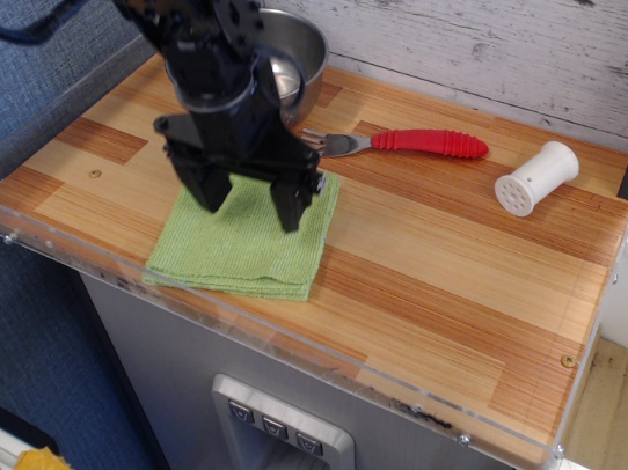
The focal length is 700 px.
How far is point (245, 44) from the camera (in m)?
0.343
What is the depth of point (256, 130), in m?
0.389
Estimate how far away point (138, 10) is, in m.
0.321
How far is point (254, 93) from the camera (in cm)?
37.8
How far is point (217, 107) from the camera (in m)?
0.350
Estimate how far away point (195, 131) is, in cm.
40.2
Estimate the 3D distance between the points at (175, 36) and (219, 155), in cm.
8.0
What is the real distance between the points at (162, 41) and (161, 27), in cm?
1.8
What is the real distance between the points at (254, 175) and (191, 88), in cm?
7.5
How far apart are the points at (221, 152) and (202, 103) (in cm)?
4.6
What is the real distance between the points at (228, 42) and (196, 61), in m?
0.021
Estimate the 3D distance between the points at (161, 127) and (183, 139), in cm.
1.8
